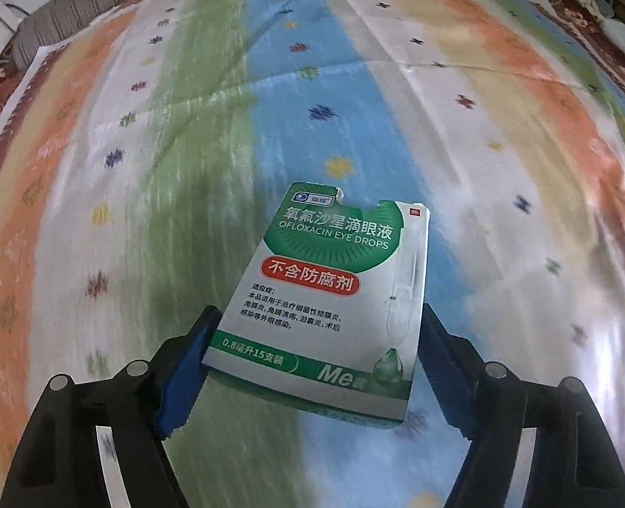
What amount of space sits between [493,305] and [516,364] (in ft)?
0.14

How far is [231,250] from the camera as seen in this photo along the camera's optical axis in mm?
180

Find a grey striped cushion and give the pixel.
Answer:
[67,15]

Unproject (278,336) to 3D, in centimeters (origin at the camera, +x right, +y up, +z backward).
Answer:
(-1.0, -2.5, -9.0)

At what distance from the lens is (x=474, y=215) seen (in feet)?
0.61

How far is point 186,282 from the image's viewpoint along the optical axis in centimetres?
17.2

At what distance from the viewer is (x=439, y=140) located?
0.21 metres

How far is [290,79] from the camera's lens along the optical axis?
240 millimetres

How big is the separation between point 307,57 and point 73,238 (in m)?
0.27

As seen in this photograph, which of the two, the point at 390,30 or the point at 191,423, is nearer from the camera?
the point at 191,423

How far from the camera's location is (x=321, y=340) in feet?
0.29

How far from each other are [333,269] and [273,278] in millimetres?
21

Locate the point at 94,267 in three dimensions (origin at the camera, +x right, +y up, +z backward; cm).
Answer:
(-15.7, -1.2, -17.5)

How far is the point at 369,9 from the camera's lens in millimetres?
296

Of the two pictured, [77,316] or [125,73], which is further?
[125,73]

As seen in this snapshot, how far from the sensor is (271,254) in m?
0.11

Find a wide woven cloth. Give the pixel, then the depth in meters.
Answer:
[194,145], 0.214 meters

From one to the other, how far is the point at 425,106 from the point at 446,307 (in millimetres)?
170

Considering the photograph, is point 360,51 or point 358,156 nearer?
point 358,156
